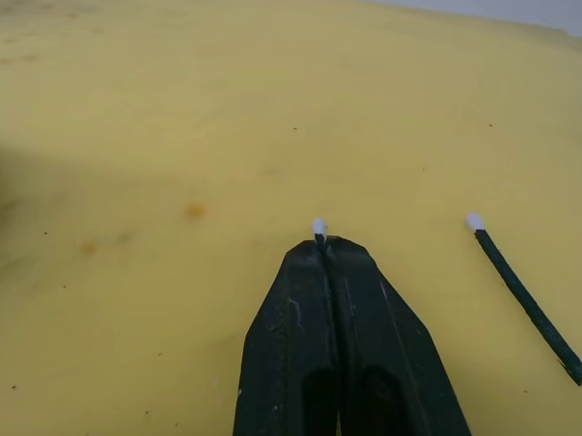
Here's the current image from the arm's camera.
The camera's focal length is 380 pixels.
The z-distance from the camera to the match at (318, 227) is 11.6 cm.
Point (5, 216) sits 11.1 cm from the camera.
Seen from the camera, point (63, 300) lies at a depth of 9.4 cm.
